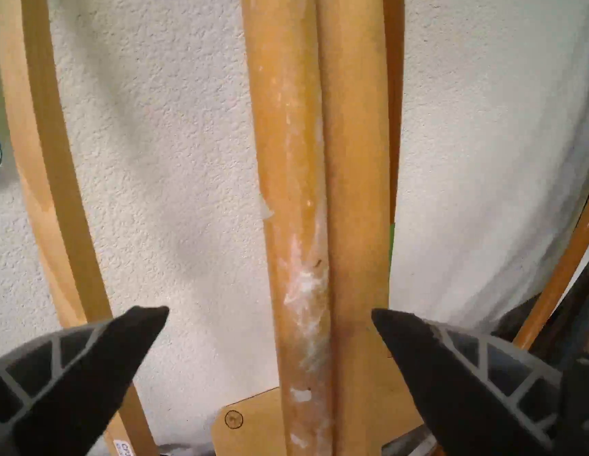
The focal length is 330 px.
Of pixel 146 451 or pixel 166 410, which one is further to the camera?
pixel 166 410

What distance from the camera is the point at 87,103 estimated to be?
20.2cm

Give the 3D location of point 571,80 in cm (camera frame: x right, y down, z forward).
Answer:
(38.8, -20.4, 40.4)

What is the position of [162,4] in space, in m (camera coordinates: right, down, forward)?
(-0.083, -0.144, 0.192)

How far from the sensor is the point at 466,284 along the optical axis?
58.5 centimetres

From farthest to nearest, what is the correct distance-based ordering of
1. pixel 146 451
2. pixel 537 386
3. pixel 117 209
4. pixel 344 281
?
pixel 117 209 → pixel 146 451 → pixel 344 281 → pixel 537 386

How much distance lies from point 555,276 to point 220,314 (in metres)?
0.399

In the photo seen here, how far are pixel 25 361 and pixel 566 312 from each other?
0.748m

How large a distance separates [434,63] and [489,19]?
0.272ft

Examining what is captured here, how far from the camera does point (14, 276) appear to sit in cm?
23.7

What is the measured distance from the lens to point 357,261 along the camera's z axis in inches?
5.43

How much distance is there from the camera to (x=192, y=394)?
42.8 centimetres

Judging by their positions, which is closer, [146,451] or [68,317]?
[68,317]

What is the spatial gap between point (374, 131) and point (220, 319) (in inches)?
12.04

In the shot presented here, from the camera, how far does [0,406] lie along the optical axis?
56 mm

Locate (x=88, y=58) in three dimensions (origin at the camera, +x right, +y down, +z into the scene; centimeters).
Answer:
(-13.2, -11.0, 18.9)

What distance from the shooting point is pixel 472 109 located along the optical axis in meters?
0.356

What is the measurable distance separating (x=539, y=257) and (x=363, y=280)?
733 millimetres

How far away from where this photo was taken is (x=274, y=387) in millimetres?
510

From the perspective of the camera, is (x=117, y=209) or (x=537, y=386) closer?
(x=537, y=386)

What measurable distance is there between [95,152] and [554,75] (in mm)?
529

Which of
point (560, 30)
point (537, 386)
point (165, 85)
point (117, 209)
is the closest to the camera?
point (537, 386)

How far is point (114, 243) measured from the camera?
0.865ft
